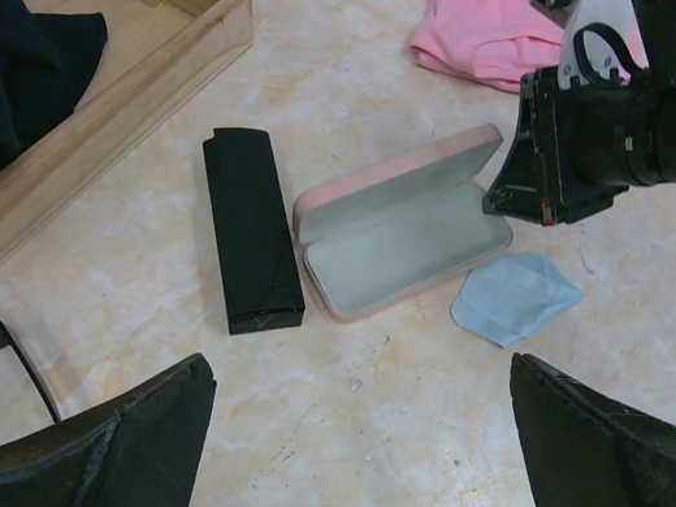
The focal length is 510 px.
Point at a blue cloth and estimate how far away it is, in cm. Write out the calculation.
Pixel: (512, 295)
Opposite edges: (490, 264), (535, 331)
Apparent span = √((535 - 490)² + (331 - 264)²) = 81 px
Physical span ≈ 6.6 cm
Depth = focal length × physical span / apparent span = 510 × 6.6 / 81 = 41.6 cm
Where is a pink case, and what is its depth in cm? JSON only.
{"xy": [394, 229], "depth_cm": 41.5}
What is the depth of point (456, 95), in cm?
50.5
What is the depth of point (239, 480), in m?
0.330
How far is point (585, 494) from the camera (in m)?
0.100
